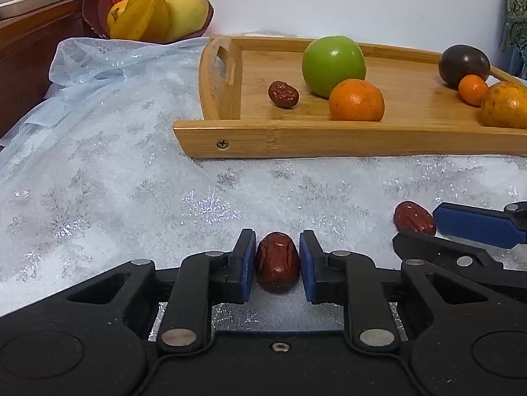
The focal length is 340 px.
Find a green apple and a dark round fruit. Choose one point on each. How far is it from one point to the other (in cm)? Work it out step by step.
Green apple: pixel (332, 59), depth ≈ 28.0 cm
Dark round fruit: pixel (458, 61), depth ≈ 33.8 cm
Gap in the image plane ≈ 16.2 cm
Depth gap = 33.8 - 28.0 = 5.8 cm
Distance = √(gap in the image plane² + depth gap²) = √(16.2² + 5.8²) = 17.2 cm
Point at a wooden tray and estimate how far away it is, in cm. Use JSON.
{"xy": [295, 132], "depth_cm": 21.8}
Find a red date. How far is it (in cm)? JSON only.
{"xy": [277, 257], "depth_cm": 12.8}
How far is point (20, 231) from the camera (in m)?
0.165
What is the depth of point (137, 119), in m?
0.277
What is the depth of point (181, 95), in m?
0.311
